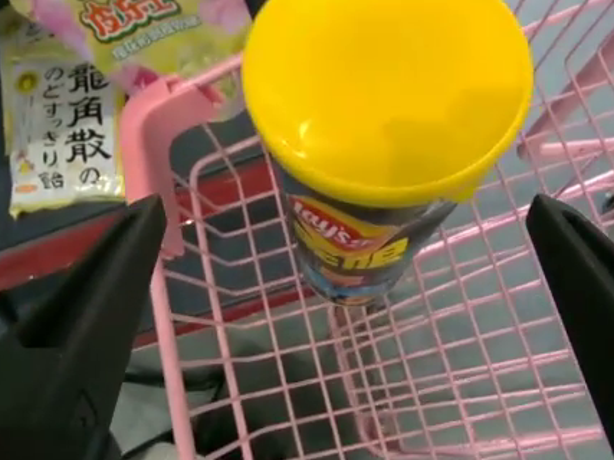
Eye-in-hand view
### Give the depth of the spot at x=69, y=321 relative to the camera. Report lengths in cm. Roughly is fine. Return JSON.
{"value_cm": 8}

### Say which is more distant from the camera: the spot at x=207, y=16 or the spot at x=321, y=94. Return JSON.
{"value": "spot at x=207, y=16"}

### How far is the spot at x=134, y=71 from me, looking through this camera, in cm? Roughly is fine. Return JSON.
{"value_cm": 39}

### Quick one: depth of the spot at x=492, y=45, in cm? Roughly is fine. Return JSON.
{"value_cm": 10}

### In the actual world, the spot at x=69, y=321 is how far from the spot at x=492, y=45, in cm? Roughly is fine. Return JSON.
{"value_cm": 10}

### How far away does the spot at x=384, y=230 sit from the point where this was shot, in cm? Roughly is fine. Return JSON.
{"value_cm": 13}

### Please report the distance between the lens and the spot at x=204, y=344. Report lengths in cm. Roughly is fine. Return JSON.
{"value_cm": 95}

